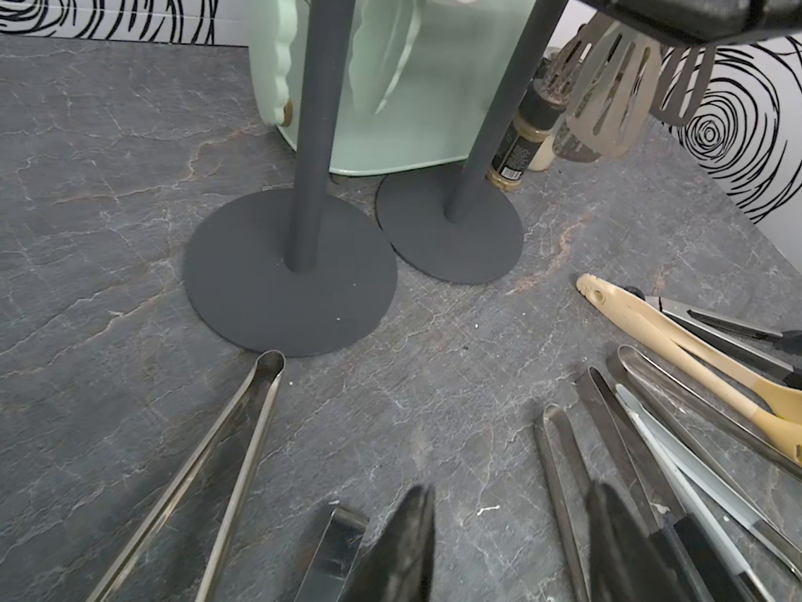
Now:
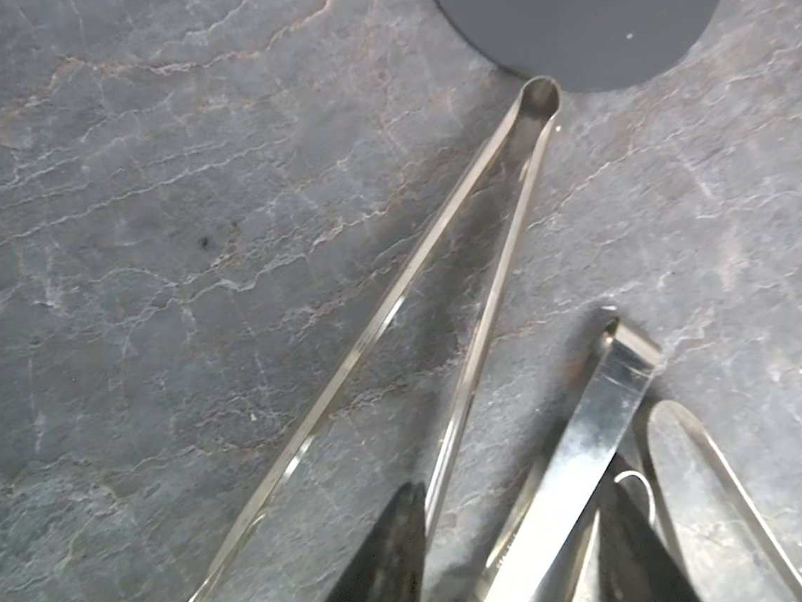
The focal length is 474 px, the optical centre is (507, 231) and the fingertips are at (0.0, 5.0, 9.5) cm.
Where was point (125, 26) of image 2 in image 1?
out of view
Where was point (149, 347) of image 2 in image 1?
out of view
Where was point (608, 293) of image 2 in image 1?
[333, 491]
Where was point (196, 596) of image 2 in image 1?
out of view
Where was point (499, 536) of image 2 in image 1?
out of view
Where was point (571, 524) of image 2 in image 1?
out of view
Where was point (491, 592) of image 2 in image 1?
out of view
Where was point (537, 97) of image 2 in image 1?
[269, 364]
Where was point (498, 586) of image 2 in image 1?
out of view
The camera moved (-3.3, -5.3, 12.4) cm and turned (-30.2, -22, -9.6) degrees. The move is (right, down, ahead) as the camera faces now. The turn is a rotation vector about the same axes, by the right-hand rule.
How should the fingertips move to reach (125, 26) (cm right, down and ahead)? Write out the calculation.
In image 1: out of view, so can't triangulate
Depth by eye: about 18.2 cm
Right of the camera: about -14.7 cm
Down from the camera: about -7.4 cm
Offset = (right, down, depth) - fingertips = (-14.7, -7.4, 18.2) - (0.0, 5.0, 9.5) = (-14.7, -12.4, 8.7) cm
Between the fingers? no
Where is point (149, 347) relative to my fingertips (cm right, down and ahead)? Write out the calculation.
In image 1: out of view, so can't triangulate
Depth by eye: about 16.7 cm
Right of the camera: about -12.7 cm
Down from the camera: about 3.8 cm
Offset = (right, down, depth) - fingertips = (-12.7, 3.8, 16.7) - (0.0, 5.0, 9.5) = (-12.7, -1.2, 7.2) cm
Between the fingers? no
